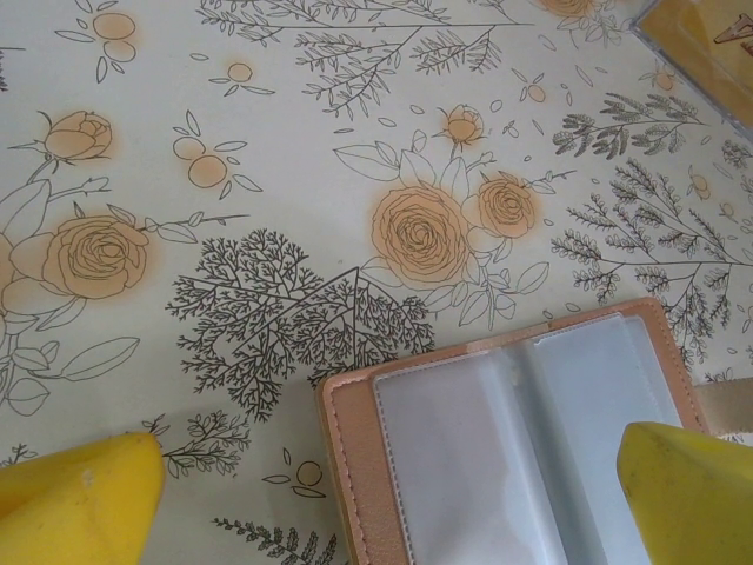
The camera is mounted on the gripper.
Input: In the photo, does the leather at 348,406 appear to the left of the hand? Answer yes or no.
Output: Yes.
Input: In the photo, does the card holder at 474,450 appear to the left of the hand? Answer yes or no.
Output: No.
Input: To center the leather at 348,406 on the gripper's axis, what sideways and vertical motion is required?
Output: Left by 0.4 inches / down by 0.8 inches.
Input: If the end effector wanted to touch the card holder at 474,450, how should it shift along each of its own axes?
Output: Right by 1.2 inches / down by 1.8 inches / forward by 1.8 inches.
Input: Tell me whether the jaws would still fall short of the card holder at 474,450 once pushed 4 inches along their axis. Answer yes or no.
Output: No.
